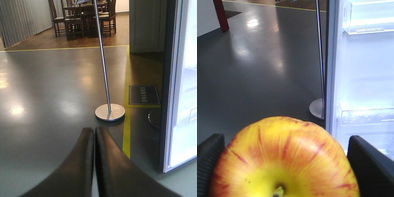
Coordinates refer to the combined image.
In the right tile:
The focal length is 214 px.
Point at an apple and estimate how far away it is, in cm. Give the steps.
Pixel: (284, 147)
Edges: (217, 161), (348, 161)
Size in pixels = 348 - 217 = 131 px
Physical size ~ 5.6 cm
Distance from the camera = focal length * physical size / size in pixels = 214 * 5.6 / 131 = 9.1 cm
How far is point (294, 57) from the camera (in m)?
2.79
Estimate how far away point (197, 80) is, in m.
2.59
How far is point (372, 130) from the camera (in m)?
0.96
